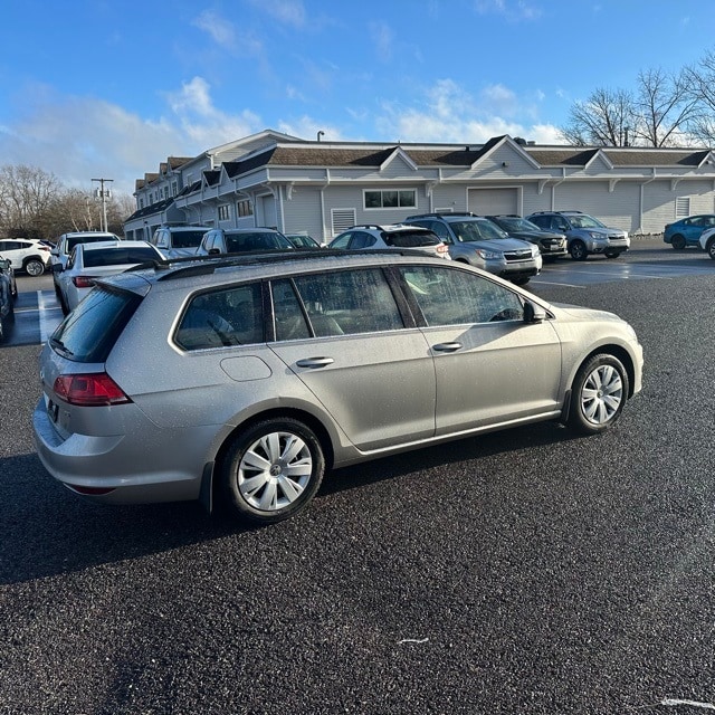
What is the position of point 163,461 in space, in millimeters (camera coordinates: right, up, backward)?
(-1096, -590, -3580)

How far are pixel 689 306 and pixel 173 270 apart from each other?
1055cm

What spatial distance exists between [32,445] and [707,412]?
5.99 metres

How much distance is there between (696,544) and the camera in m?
3.55

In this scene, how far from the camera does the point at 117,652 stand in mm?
2832

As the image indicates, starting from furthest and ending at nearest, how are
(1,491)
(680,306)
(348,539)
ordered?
(680,306) > (1,491) > (348,539)

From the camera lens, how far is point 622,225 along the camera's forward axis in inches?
1430

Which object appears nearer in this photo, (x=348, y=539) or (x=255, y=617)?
(x=255, y=617)

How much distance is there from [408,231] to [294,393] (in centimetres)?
1101

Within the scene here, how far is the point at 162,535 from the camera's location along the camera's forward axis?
390 cm

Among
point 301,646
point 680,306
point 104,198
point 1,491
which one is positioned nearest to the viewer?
point 301,646

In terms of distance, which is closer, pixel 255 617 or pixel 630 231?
pixel 255 617

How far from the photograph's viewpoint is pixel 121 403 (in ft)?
11.4

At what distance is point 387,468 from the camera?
4766mm

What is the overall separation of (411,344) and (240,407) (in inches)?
49.4

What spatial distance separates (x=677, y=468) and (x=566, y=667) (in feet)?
8.08

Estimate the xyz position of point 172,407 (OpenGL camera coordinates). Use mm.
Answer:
(-1037, -279, -3553)

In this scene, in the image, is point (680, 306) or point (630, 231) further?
point (630, 231)

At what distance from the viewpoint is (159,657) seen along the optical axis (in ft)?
9.17

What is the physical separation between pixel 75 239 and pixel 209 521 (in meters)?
16.5

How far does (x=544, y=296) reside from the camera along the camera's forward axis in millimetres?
14141

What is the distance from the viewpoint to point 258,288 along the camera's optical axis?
398 centimetres

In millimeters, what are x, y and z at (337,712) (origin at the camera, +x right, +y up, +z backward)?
(-75, -1364, -2436)
